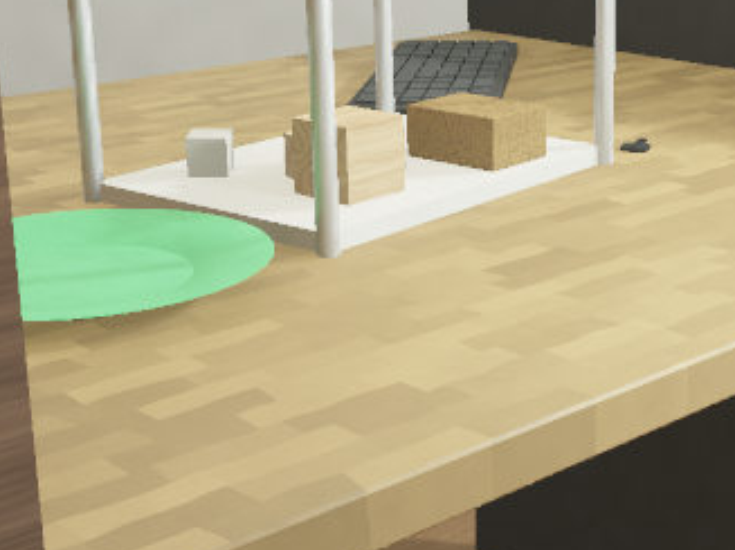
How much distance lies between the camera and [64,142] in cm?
128.2

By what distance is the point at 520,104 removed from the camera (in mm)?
1122

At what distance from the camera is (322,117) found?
0.920 meters

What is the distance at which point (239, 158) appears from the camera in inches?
45.34

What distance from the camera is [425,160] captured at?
1.129 meters

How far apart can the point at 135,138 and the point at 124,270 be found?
0.389m

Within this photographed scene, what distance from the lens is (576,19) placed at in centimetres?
170.1

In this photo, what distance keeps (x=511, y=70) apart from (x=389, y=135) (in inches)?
21.11

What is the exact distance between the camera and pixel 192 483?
25.43 inches

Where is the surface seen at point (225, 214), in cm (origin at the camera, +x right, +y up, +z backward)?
(-9.1, 3.9, -100.8)

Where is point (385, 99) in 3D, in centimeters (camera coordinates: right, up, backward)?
(1.5, 14.7, -129.5)

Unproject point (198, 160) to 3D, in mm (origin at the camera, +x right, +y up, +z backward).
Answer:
(-117, 80, -1094)

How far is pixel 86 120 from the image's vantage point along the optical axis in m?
1.073

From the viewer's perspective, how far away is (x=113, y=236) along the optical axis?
980mm

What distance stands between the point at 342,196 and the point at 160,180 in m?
0.150
